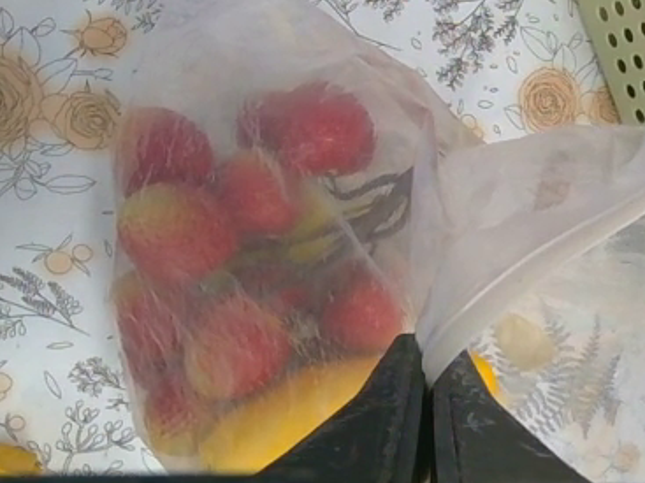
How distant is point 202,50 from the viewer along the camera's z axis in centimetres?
36.2

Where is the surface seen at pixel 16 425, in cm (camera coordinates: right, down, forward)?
(-13.9, 8.5, 37.1)

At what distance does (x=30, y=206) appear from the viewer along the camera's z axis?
0.37m

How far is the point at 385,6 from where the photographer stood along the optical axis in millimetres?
395

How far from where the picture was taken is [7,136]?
1.192 feet

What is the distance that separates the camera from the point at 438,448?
0.09 metres

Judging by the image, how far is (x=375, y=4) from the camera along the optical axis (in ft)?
1.29

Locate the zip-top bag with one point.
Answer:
(253, 176)

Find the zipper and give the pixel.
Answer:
(552, 243)

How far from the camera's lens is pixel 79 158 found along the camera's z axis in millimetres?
370

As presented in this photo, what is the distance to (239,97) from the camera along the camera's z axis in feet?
1.11

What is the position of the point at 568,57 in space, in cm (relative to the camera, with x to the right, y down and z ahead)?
(14.1, -10.6, 41.7)

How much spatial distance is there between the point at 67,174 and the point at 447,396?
11.78 inches
